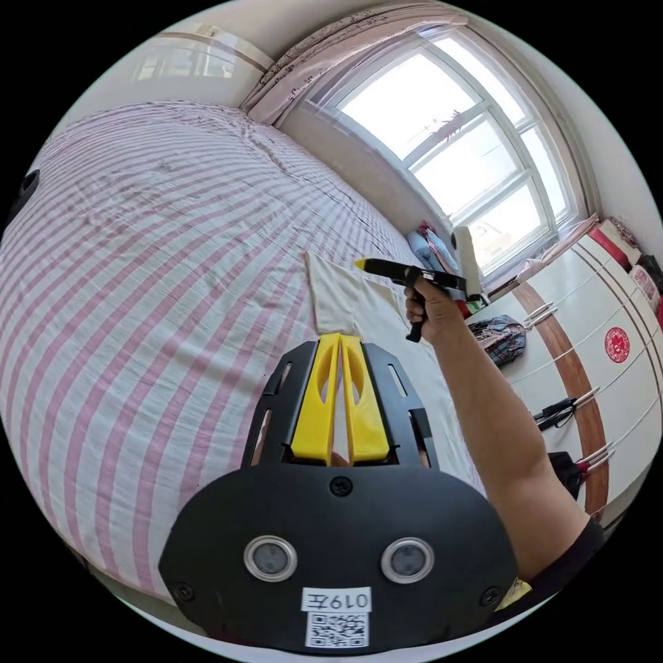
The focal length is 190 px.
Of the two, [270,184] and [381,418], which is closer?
[381,418]

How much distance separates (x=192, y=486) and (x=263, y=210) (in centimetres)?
54.1

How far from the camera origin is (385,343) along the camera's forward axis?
466 mm

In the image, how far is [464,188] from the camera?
65.86 inches

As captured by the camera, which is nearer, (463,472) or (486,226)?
(463,472)

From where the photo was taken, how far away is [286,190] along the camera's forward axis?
56.1cm

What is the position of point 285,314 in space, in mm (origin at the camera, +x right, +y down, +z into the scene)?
(-81, -37, 313)

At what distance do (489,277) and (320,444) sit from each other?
3.356 meters

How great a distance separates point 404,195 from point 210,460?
2.297 metres

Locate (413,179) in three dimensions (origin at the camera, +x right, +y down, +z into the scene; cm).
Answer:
(84.7, -170.1, 159.6)

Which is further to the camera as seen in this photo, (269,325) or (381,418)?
(269,325)

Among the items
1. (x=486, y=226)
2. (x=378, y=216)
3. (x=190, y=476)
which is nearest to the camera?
(x=190, y=476)

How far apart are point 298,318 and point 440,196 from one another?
2555mm

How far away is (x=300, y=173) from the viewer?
769mm

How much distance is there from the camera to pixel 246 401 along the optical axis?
211 mm

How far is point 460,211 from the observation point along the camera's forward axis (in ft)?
6.037

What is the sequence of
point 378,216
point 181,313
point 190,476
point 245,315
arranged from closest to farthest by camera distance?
point 190,476 → point 181,313 → point 245,315 → point 378,216

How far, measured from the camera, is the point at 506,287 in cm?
214.0

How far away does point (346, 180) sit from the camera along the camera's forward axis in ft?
5.048

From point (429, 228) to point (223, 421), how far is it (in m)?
2.252

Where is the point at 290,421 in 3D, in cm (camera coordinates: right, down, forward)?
(-1.7, 3.3, 7.1)

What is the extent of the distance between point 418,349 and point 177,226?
0.677 m

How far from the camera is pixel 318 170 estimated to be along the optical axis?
104.3cm
